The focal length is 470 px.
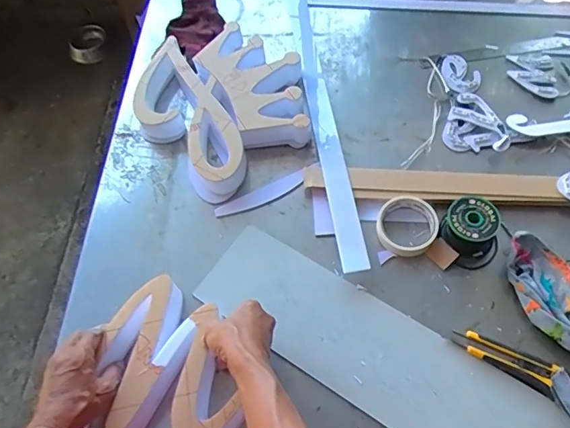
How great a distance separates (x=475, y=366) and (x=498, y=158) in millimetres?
354

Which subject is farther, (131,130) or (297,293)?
(131,130)

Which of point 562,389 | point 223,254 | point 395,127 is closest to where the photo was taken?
point 562,389

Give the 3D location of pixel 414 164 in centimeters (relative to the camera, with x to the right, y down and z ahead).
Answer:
(21.7, -8.3, 78.2)

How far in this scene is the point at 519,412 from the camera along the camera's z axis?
0.564m

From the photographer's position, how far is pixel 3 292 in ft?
5.067

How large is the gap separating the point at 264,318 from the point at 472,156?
1.511ft

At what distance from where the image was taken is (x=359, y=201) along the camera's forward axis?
0.734m

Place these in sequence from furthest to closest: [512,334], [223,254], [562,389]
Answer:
1. [223,254]
2. [512,334]
3. [562,389]

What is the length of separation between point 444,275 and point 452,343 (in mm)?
103

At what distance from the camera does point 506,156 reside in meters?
0.764

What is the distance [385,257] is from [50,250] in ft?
4.247

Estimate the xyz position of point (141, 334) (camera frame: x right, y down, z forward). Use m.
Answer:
(-0.186, 0.158, 0.631)

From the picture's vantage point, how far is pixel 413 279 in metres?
0.677

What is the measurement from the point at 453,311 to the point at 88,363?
47.4 cm

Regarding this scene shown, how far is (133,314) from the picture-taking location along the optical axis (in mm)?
640

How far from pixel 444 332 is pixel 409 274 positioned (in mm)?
96

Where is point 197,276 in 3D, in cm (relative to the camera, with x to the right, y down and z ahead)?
(-12.8, 9.2, 70.7)

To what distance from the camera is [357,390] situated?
0.603m

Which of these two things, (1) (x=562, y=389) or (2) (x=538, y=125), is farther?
(2) (x=538, y=125)

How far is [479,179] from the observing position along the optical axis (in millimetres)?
722

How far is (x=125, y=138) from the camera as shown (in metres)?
0.833

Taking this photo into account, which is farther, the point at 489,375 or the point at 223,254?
the point at 223,254
